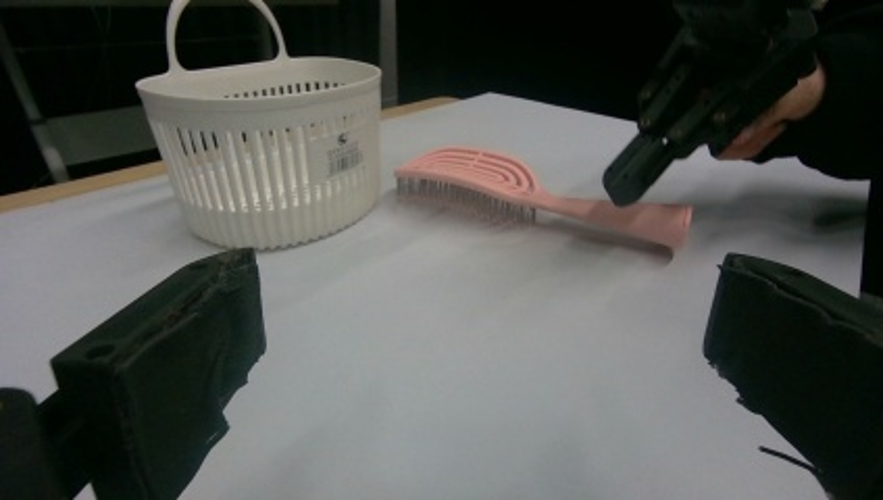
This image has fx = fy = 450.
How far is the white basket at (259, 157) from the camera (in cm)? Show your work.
Physical span ≈ 13.9 cm
Edge pixels: (150, 124), (377, 124)
Apparent span = 377 − 150 = 227 px
Distance = focal length × physical span / apparent span = 450 × 13.9 / 227 = 27.6 cm
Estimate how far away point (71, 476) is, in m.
0.054
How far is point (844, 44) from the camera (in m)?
0.276
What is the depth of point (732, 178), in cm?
45.0
